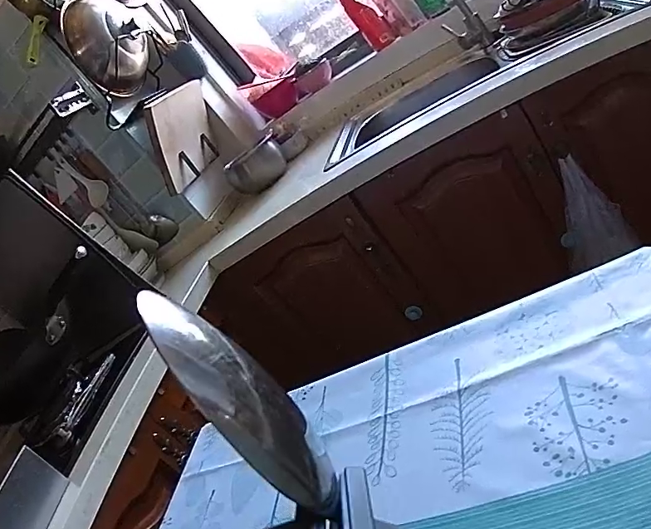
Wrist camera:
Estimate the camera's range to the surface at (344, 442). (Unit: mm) The camera is 502 mm from the surface at (344, 442).
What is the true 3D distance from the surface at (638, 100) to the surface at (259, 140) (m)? Best guess: 0.908 m.
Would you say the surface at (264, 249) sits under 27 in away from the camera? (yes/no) No
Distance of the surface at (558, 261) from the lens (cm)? It's 94.0 cm away.
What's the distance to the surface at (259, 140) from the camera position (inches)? I'd say 51.6 in.
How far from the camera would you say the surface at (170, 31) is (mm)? Looks like 1285 mm.
